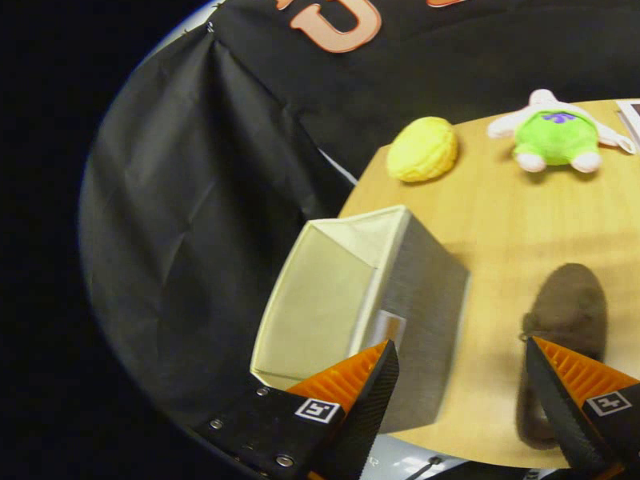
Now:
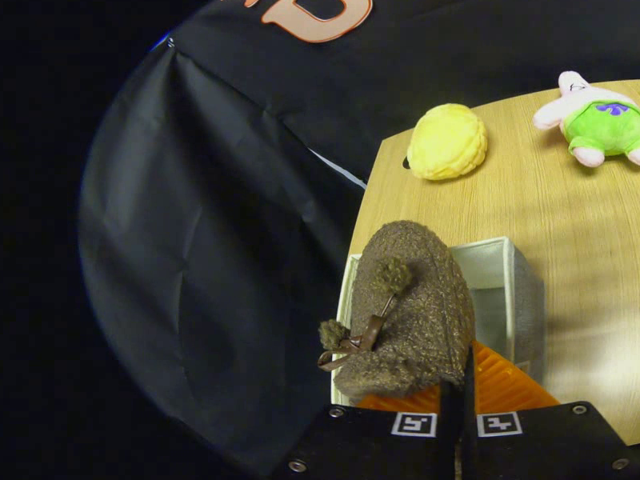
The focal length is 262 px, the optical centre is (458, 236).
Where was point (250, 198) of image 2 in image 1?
[257, 184]
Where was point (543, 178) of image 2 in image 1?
[495, 185]
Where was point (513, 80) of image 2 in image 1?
[499, 99]
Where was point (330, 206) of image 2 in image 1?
[328, 203]
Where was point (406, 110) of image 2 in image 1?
[403, 122]
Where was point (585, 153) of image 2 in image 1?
[524, 158]
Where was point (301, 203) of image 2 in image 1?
[302, 196]
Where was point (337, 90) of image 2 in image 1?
[347, 98]
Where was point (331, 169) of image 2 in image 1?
[335, 169]
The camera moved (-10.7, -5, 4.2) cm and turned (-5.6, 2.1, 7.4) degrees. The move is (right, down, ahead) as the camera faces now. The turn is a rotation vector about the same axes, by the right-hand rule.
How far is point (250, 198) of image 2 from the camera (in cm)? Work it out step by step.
Same point in image 1: (257, 184)
Lens distortion: too large to triangulate
Estimated depth: about 61.2 cm
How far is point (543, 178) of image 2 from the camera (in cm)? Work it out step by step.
Same point in image 1: (495, 185)
Lens distortion: too large to triangulate
Estimated depth: about 41.2 cm
